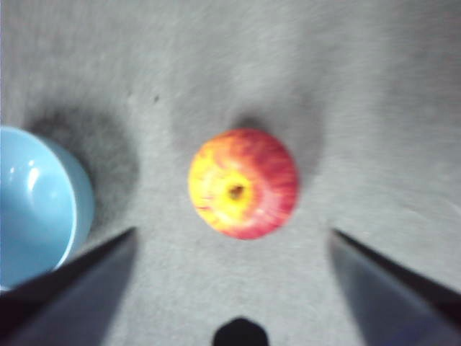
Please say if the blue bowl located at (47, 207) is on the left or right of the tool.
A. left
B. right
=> A. left
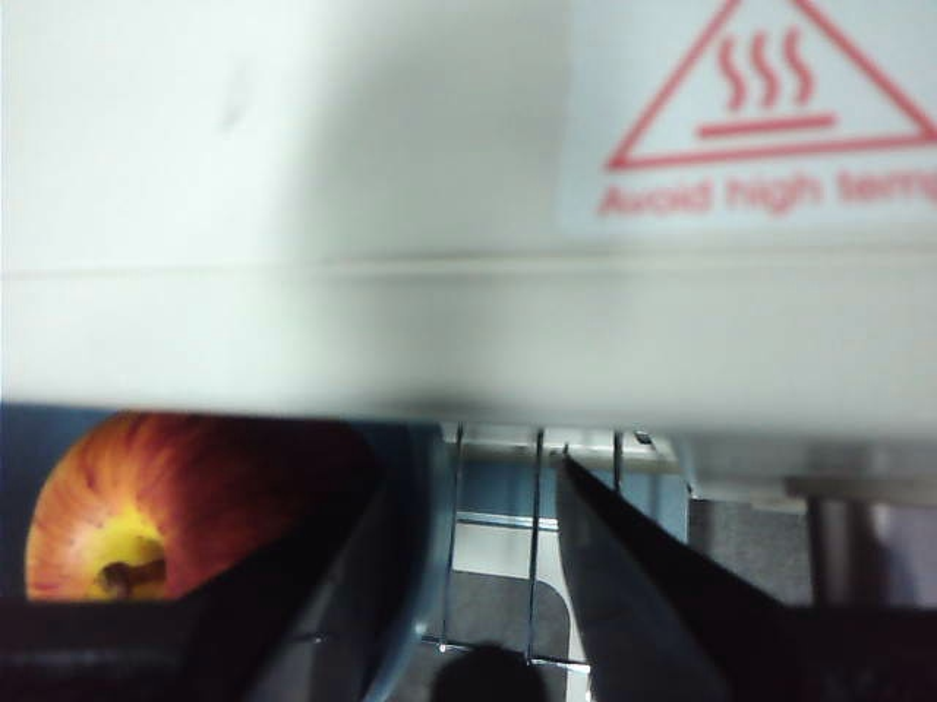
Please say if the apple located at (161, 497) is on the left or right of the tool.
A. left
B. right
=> A. left
